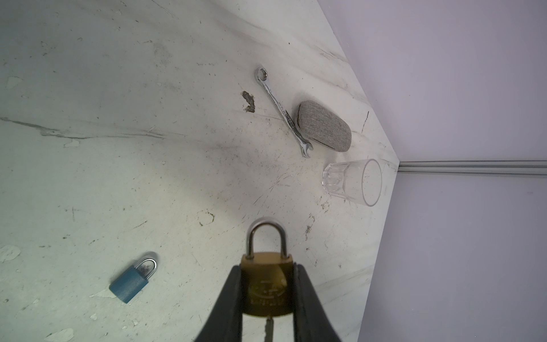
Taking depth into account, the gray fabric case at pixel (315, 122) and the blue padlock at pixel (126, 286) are 12.9 inches apart.
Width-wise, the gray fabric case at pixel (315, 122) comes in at 2.4 inches.
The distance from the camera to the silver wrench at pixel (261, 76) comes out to 11.9 inches.
